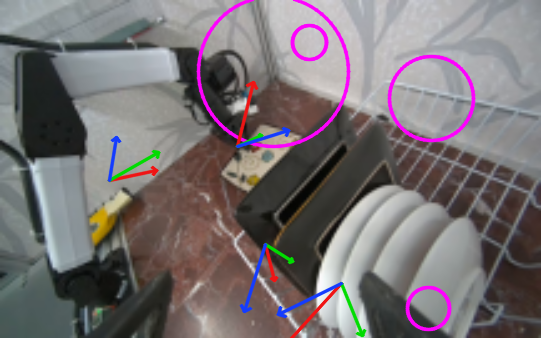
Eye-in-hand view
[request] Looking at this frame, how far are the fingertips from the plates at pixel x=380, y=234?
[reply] Something like 6.3 in.
